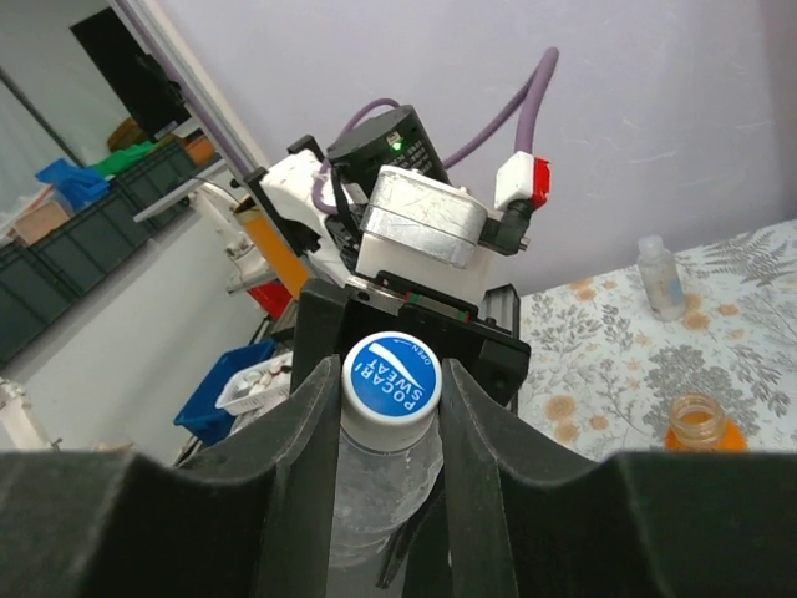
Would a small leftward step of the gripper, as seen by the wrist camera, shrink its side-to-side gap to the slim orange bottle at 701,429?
no
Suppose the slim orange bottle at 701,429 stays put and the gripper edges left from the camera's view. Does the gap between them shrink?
no
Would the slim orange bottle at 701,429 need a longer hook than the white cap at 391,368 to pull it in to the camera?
yes
